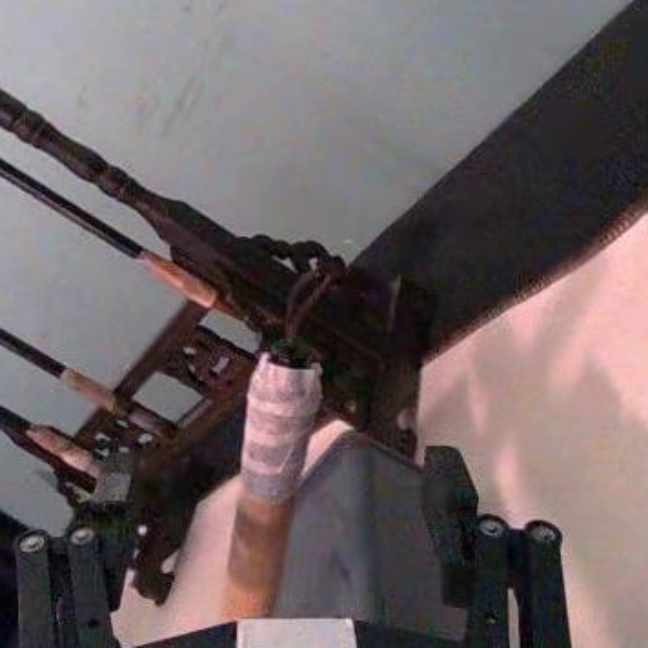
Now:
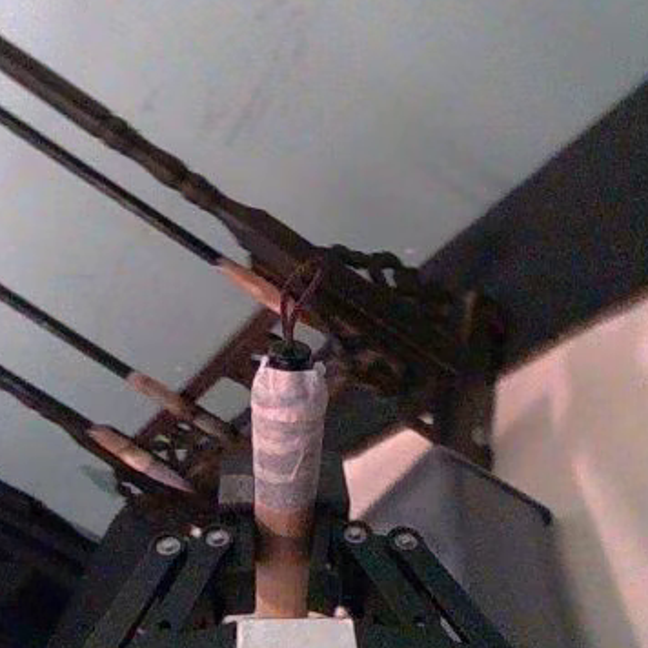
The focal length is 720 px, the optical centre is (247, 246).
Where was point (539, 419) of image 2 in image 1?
[458, 400]
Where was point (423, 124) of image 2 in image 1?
[352, 115]
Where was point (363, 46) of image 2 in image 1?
[289, 38]
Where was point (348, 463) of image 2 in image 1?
hidden
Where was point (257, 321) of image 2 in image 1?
[184, 314]
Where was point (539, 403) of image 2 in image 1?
[458, 385]
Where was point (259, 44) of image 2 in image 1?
[187, 37]
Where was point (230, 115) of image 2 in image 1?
[162, 109]
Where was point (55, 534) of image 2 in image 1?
[11, 539]
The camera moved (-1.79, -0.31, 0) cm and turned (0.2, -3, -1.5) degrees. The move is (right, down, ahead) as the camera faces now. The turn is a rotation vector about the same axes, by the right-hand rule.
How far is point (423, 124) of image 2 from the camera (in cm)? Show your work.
Match in image 1: (352, 115)
Lens distortion: small
Without the rotation = (352, 115) rotated by (-0.2, 3, 1.5) degrees = (394, 120)
Disparity in x = 394 − 423 = -29 px
Pixels from centre = 394 − 247 = 147 px
Depth = (focal length × move right − pixels from centre × move ahead) / disparity = (720 × (-1.79) − 147 × 0) / (-29) = (-1288.8 − 0) / (-29) = -1288.8 / (-29) = 44.4 cm
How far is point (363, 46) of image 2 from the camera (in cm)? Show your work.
Match in image 1: (289, 38)
Lens distortion: small
Without the rotation = (289, 38) rotated by (-0.2, 3, 1.5) degrees = (332, 41)
Disparity in x = 332 − 363 = -31 px
Pixels from centre = 332 − 247 = 85 px
Depth = (focal length × move right − pixels from centre × move ahead) / disparity = (720 × (-1.79) − 85 × 0) / (-31) = (-1288.8 − 0) / (-31) = -1288.8 / (-31) = 41.6 cm
